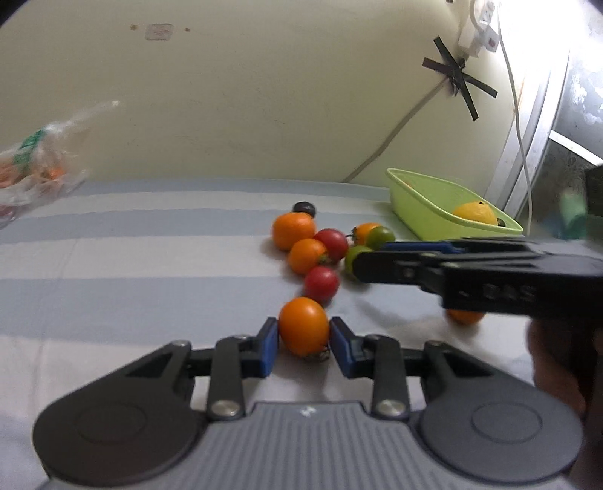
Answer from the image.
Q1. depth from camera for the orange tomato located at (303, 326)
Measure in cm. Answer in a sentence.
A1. The image puts the orange tomato located at (303, 326) at a depth of 13cm.

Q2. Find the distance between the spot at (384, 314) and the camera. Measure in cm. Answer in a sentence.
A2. In camera coordinates, the spot at (384, 314) has a depth of 20cm.

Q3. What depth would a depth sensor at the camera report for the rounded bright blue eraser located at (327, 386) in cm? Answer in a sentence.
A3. I'd need a view that shows the rounded bright blue eraser, and this one doesn't.

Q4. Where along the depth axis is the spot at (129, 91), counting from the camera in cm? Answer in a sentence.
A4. The camera is separated from the spot at (129, 91) by 27cm.

